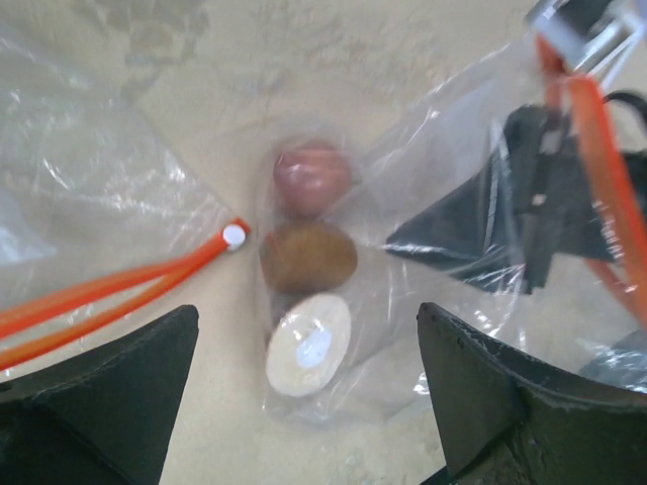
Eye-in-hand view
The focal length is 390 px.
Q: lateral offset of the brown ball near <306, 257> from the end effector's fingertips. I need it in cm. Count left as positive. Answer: +0.6
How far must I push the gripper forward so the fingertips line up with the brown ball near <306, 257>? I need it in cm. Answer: 8.8
